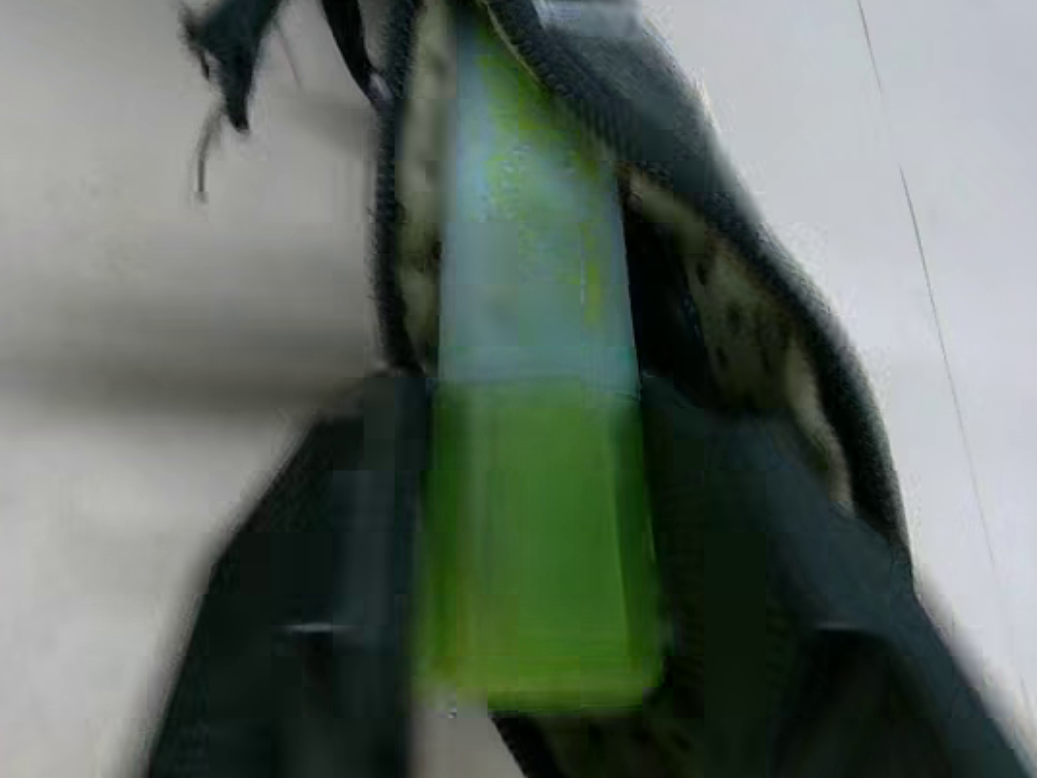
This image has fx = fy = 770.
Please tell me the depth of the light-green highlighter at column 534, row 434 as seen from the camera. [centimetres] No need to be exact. I'd say 9 centimetres.
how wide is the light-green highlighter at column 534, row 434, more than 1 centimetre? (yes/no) Yes.
